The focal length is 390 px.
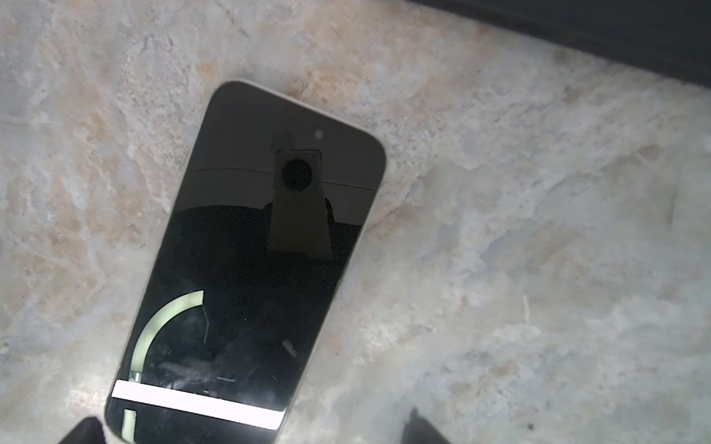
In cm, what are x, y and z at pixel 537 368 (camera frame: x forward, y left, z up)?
(17.6, -6.8, -5.4)

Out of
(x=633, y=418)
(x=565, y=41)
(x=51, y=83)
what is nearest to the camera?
(x=51, y=83)

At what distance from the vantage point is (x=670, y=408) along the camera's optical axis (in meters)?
0.186

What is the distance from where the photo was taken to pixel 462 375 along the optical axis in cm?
17.1

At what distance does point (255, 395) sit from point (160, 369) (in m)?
0.040

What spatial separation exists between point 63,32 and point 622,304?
24.0 centimetres

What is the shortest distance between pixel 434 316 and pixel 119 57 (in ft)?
0.523

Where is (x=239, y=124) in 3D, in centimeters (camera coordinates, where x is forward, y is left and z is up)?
(13.7, 4.3, 3.4)

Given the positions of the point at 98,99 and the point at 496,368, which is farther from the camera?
the point at 496,368

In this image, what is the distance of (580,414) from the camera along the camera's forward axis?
0.180m

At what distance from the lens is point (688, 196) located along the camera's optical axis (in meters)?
0.178

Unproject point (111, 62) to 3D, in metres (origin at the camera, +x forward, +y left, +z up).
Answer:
(0.134, 0.097, 0.061)

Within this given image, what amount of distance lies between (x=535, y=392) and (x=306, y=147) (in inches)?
5.08

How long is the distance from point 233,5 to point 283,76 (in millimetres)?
32

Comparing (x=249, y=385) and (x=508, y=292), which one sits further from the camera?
(x=508, y=292)

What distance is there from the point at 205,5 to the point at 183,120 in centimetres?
4.2

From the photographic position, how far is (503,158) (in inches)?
6.51

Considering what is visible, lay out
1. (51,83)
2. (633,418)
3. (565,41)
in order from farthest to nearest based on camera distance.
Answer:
(633,418) > (565,41) > (51,83)

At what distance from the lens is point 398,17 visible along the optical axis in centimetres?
15.4

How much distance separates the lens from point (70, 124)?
5.25 inches

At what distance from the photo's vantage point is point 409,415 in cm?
16.9

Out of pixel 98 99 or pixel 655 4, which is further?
pixel 655 4

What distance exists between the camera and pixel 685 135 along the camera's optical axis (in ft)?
0.577
